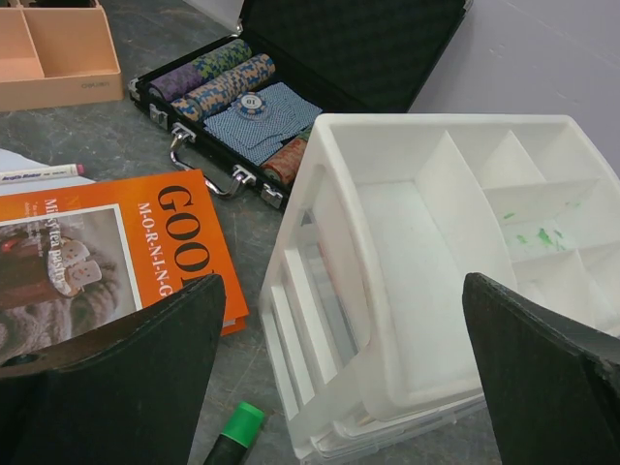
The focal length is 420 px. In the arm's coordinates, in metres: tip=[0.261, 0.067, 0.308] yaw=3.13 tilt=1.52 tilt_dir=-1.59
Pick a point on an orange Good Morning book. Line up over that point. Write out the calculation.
Orange Good Morning book: at (63, 257)
Where the gripper would land: (251, 433)
Gap right in the image ≈ -0.184 m
Gap up in the image ≈ 0.121 m
Image right, in the arm's axes = (cos(yaw), sin(yaw)) = (cos(3.13), sin(3.13)) = (-1.000, 0.012)
Image up, in the arm's axes = (-sin(yaw), cos(yaw)) = (-0.012, -1.000)
Move = gap right × image right + gap up × image up = -0.184 × (-1.000, 0.012) + 0.121 × (-0.012, -1.000) = (0.183, -0.123) m
Target = tip + move = (0.261, 0.067) + (0.183, -0.123) = (0.444, -0.056) m
Distance to move = √(0.183² + (-0.123)²) = 0.220 m
Lined up already (within 0.02 m)? 0.220 ≥ 0.02, so no
